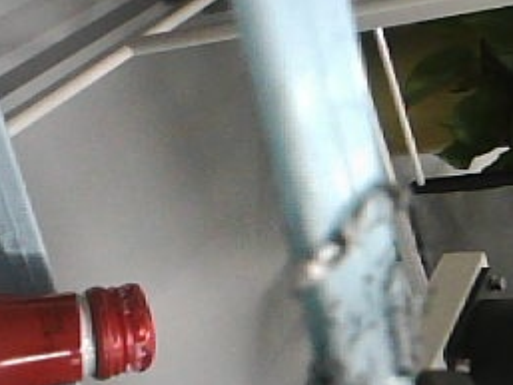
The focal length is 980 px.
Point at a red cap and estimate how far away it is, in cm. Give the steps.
Pixel: (120, 308)
Edges: (117, 287), (126, 370)
Apparent size = √((126 - 117)² + (370 - 287)²) = 83 px
True size ≈ 2.5 cm
Distance from the camera = focal length × true size / apparent size = 980 × 2.5 / 83 = 29.5 cm
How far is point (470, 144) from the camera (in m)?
1.874
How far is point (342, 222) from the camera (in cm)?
8.6
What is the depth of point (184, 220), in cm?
151.5
